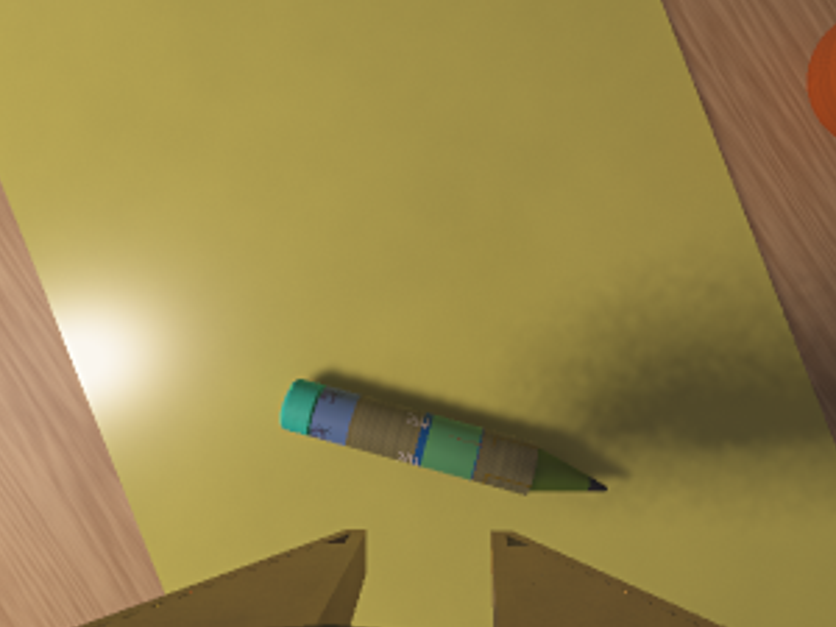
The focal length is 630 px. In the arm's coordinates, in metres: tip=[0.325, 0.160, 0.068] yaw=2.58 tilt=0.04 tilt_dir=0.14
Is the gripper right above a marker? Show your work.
Marker: at (430, 441)
Going straight down, the gripper lands at: (447, 467)
Offset right in the picture ≈ -0.003 m
Offset up in the picture ≈ 0.012 m
Picture right, in the arm's axes = (cos(yaw), sin(yaw)) = (cos(2.58), sin(2.58)) = (-0.846, 0.533)
Picture up, in the arm's axes = (-sin(yaw), cos(yaw)) = (-0.533, -0.846)
Move = offset right * picture right + offset up * picture up = -0.003 * (-0.846, 0.533) + 0.012 * (-0.533, -0.846) = (-0.004, -0.012) m
Target = tip + move = (0.325, 0.160) + (-0.004, -0.012) = (0.321, 0.148) m
Length of the move = sqrt((-0.004)^2 + (-0.012)^2) = 0.013 m
Lined up (within 0.02 m)? 0.013 < 0.02, so yes
